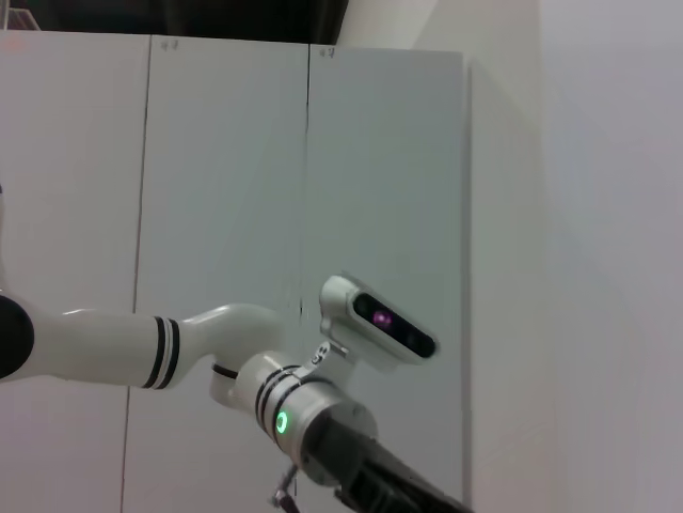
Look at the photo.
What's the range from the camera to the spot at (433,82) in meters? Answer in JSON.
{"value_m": 1.35}
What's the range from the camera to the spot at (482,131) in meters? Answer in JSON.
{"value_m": 1.25}
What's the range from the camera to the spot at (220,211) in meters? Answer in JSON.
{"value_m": 1.29}
